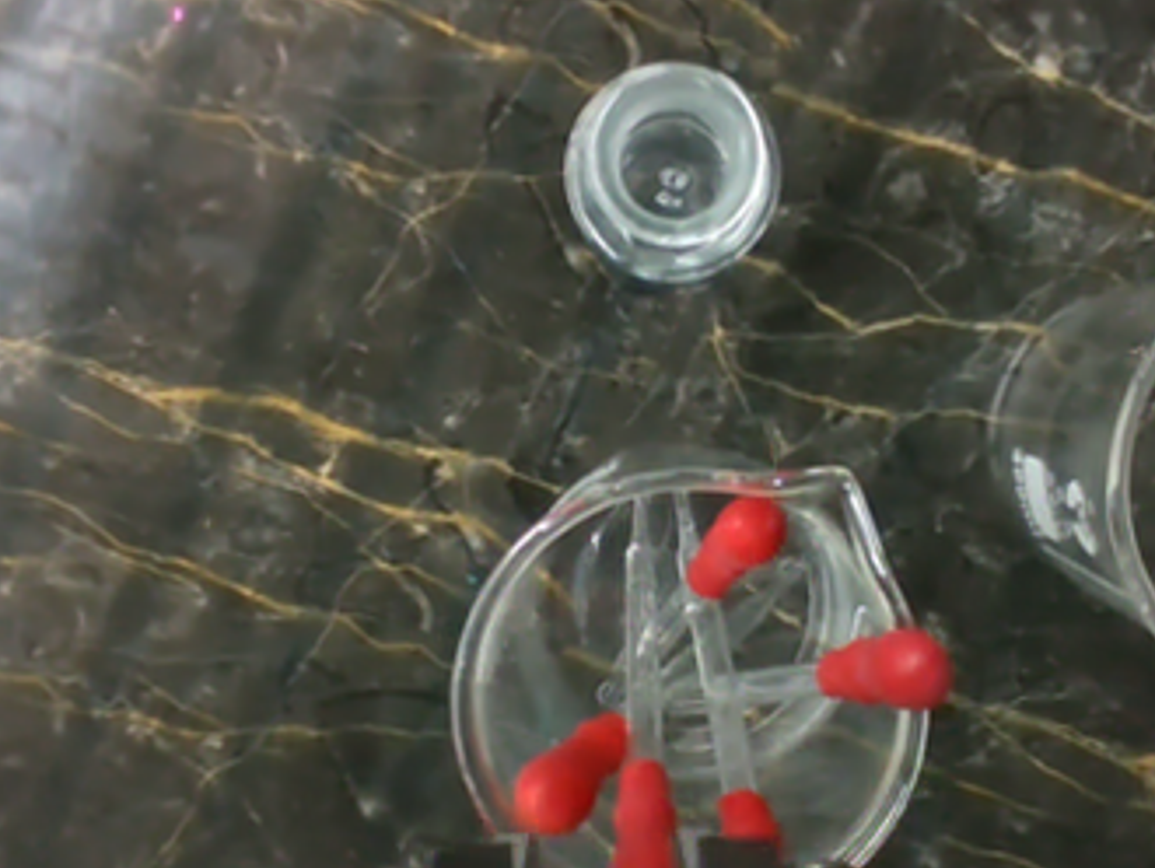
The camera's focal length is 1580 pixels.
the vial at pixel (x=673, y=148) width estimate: 4 cm
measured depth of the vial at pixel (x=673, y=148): 31 cm
